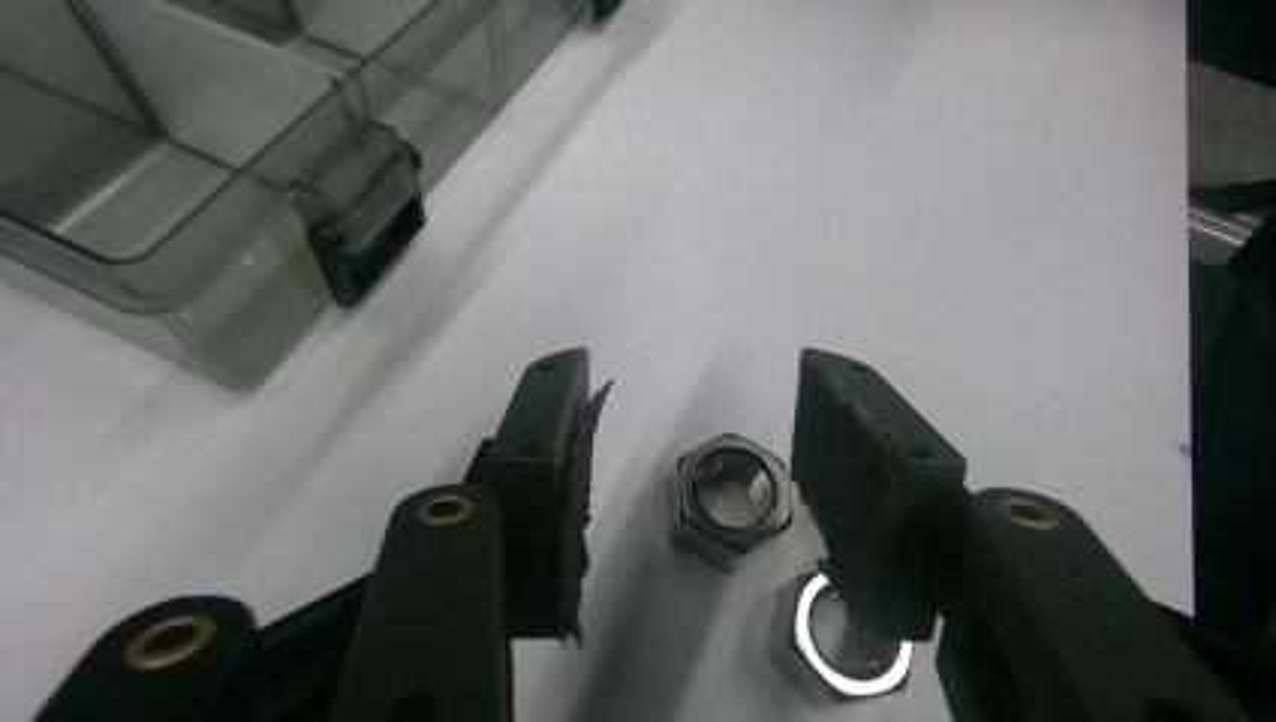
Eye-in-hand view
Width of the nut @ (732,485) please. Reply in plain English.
Just about 21 mm.
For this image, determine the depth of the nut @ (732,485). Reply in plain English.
I'd estimate 125 mm.
